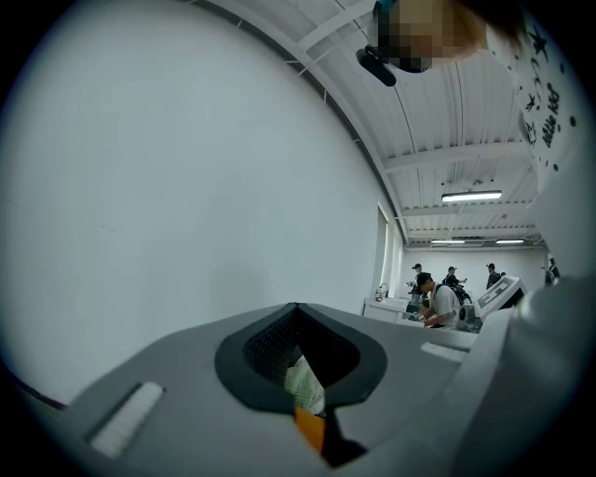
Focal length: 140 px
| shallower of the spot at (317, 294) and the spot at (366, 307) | the spot at (317, 294) |
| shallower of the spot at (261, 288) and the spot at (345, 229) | the spot at (261, 288) |
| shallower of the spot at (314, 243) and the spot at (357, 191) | the spot at (314, 243) |
